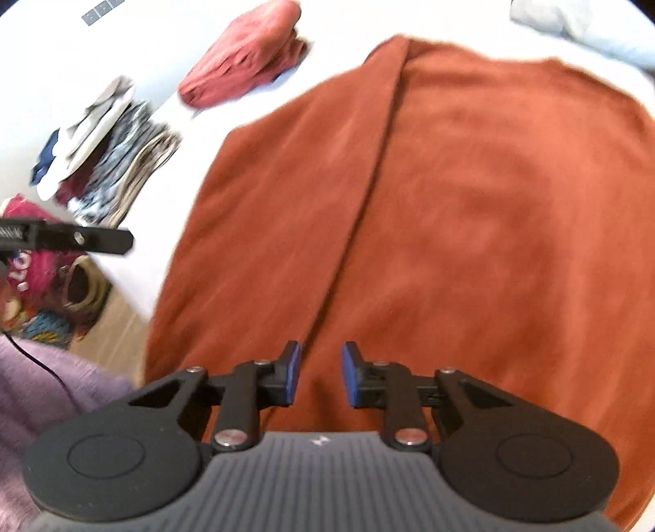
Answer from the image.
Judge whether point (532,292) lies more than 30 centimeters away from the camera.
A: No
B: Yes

A

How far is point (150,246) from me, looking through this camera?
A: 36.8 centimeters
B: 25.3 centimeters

A

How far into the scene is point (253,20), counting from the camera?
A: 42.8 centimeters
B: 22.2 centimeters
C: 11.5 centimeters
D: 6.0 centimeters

A

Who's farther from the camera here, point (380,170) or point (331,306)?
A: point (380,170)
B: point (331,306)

A

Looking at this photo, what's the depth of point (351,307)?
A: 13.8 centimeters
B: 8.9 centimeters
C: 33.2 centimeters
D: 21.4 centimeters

D

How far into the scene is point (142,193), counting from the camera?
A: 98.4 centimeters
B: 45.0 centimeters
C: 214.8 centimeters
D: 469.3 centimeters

B

